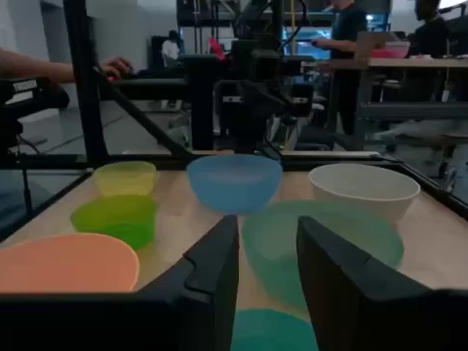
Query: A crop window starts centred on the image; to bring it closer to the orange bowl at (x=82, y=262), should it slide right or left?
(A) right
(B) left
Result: B
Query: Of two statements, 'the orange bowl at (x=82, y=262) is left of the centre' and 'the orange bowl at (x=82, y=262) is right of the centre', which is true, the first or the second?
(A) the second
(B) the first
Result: B
